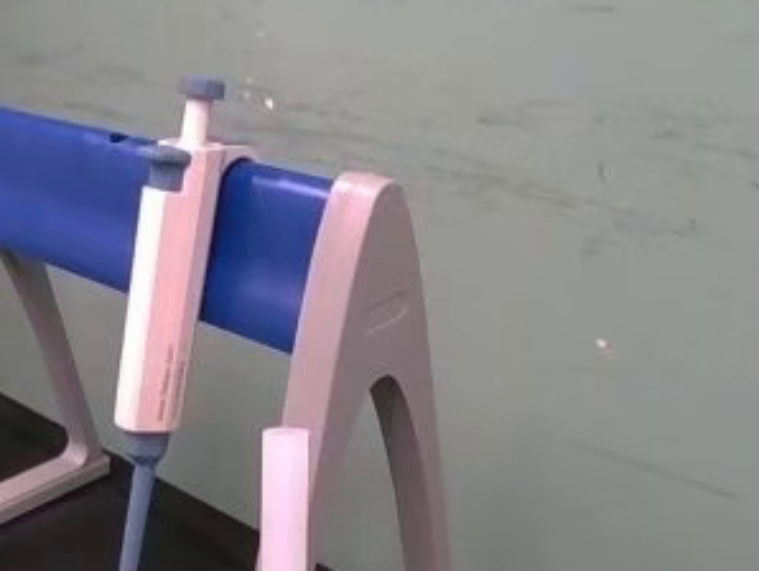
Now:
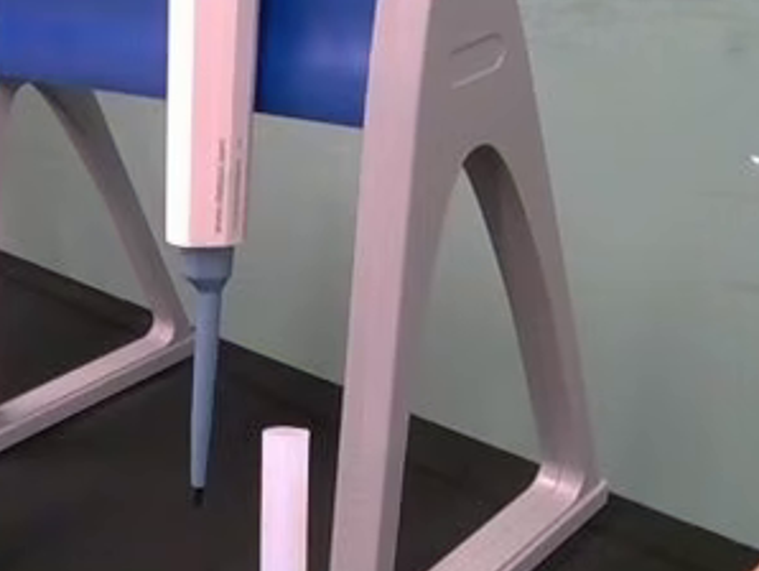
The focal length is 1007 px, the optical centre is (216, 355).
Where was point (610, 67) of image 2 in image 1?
[485, 248]
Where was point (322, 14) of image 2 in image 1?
[263, 255]
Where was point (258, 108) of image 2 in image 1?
[202, 318]
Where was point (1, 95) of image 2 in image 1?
out of view
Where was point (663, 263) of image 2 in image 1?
[519, 419]
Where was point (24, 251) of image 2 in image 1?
out of view
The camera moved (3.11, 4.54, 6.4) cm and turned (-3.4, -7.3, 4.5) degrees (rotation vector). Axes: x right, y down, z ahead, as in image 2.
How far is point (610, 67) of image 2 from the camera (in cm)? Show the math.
Same point in image 1: (485, 248)
Lens distortion: small
With the camera's turn undone = (485, 248) rotated by (3.4, 7.3, -4.5) degrees = (619, 154)
Shift in y = 154 - 67 = 87 px
Pixels from centre = 154 - 355 = -201 px
Depth = (focal length * move down - pixels from centre * move ahead) / shift = (1007 * 4.54 - (-201) * 6.4) / 87 = (4571.78 - (-1286.4)) / 87 = 5858.18 / 87 = 67.3 cm
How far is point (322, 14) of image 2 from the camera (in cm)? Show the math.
Same point in image 1: (263, 255)
Lens distortion: small
With the camera's turn undone = (263, 255) rotated by (3.4, 7.3, -4.5) degrees = (383, 184)
Shift in y = 184 - 14 = 170 px
Pixels from centre = 184 - 355 = -171 px
Depth = (focal length * move down - pixels from centre * move ahead) / shift = (1007 * 4.54 - (-171) * 6.4) / 170 = (4571.78 - (-1094.4)) / 170 = 5666.18 / 170 = 33.3 cm
